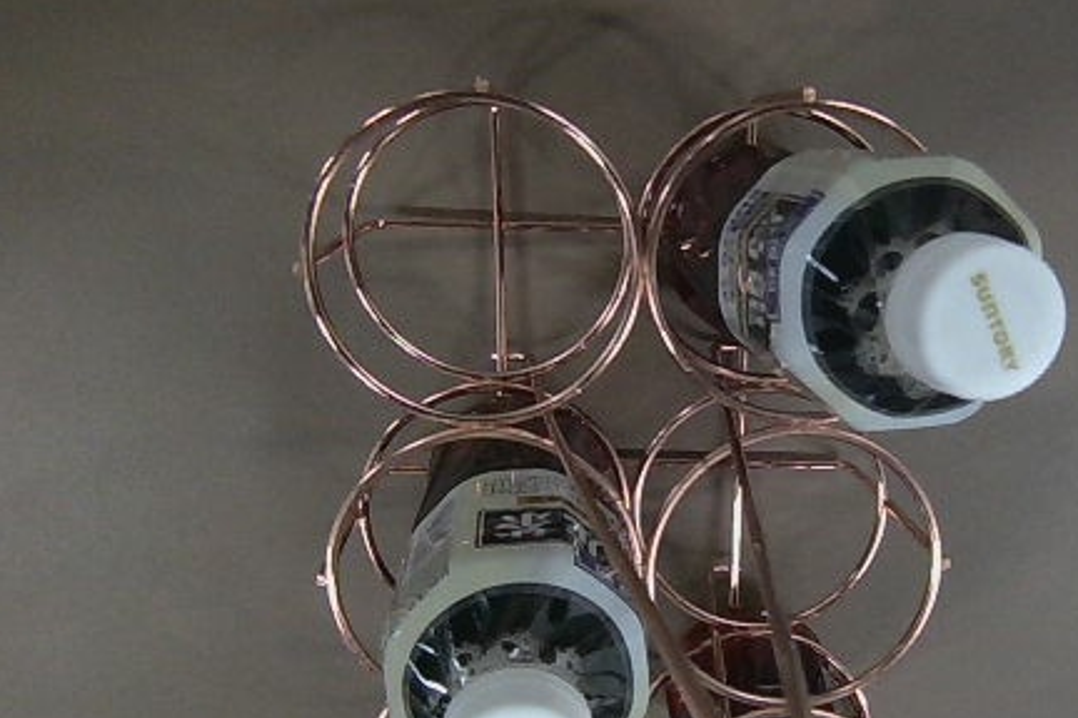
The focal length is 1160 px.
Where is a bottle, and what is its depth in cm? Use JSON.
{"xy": [515, 639], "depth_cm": 26.4}
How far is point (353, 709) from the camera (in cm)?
46.2
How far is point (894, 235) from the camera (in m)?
0.24
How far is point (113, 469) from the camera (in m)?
0.42
